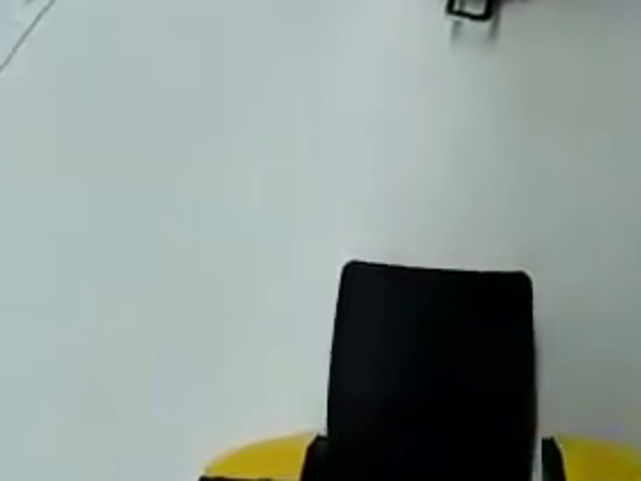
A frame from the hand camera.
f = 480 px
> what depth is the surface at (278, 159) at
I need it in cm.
17.9 cm
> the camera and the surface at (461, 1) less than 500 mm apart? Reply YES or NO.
YES
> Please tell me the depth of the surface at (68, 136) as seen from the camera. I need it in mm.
211 mm
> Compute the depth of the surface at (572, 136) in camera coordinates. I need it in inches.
6.3 in
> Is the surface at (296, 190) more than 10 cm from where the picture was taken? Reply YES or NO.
YES
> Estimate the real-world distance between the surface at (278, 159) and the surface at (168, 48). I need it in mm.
106 mm
